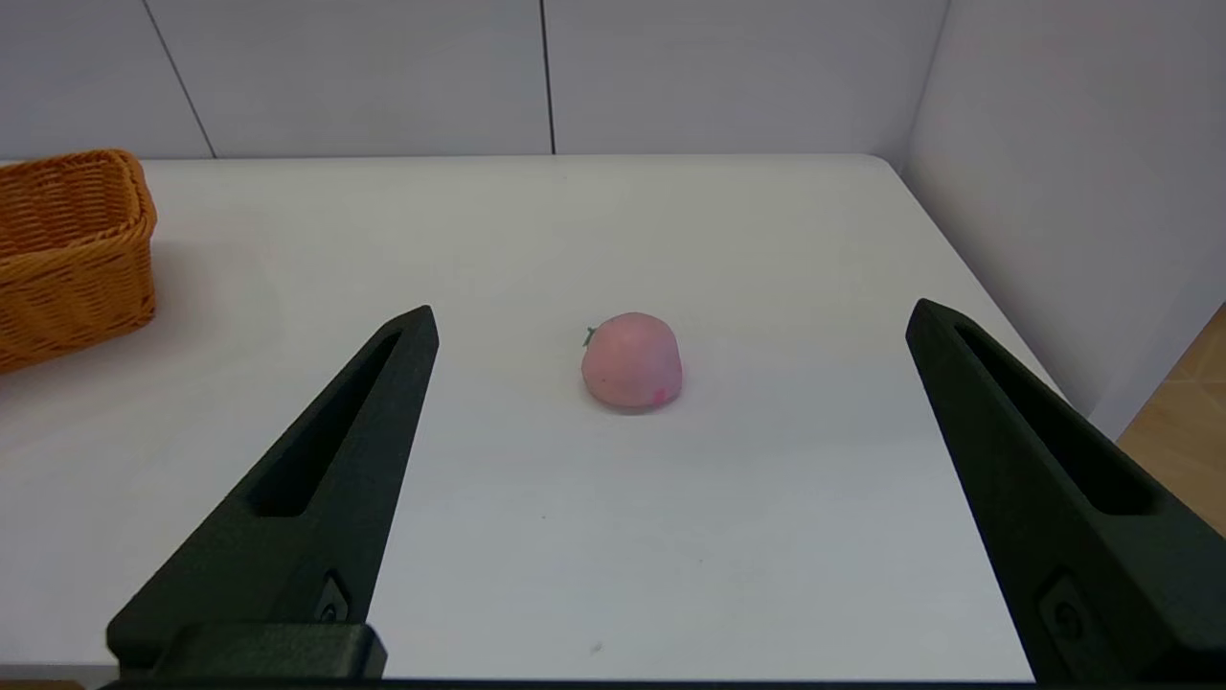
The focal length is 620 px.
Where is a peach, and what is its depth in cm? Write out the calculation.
Position in the image: (632, 360)
Endpoints: (619, 314), (641, 412)
Apparent size = sqrt((641 - 619)^2 + (412 - 314)^2) = 100 px
Real size: about 5.8 cm
Distance from the camera = focal length * real size / apparent size = 620 * 5.8 / 100 = 36.0 cm
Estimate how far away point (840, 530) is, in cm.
29.7
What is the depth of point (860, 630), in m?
0.26
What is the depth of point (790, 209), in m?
0.57
